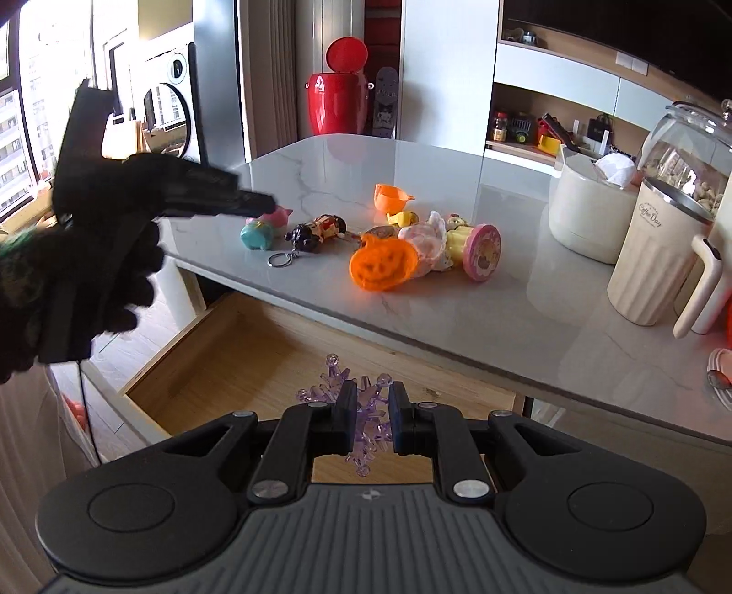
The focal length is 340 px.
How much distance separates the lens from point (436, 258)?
0.289 meters

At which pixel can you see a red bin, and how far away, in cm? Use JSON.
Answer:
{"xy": [339, 101], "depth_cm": 111.0}

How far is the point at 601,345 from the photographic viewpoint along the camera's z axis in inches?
9.10

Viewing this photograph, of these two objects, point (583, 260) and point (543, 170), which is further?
point (543, 170)

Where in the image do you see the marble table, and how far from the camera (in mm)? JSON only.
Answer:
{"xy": [458, 320], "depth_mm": 254}

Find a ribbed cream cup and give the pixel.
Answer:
(659,265)

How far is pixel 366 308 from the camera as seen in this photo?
26.4 cm

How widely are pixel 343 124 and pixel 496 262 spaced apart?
1126 millimetres

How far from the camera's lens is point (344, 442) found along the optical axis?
0.087 metres

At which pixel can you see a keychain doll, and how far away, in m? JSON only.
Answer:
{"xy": [318, 231], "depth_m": 0.330}

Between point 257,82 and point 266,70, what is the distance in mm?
81

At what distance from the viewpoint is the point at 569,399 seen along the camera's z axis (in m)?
0.197

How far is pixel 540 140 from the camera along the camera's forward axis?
1.222 metres

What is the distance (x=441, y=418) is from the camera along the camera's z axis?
88 millimetres

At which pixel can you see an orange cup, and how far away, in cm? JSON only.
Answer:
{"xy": [391, 194], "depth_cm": 38.0}

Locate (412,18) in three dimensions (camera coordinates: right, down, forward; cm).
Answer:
(17.7, -119.9, 102.3)

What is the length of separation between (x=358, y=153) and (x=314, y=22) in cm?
105.0

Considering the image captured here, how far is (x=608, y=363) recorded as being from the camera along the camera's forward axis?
0.709 feet

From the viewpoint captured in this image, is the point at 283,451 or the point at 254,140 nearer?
the point at 283,451

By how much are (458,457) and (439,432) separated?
0.012 metres

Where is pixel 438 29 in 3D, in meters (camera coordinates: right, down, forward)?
(0.274, -1.130, 1.013)

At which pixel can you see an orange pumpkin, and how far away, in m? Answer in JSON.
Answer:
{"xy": [384, 267], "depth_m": 0.276}

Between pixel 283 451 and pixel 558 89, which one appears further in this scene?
pixel 558 89
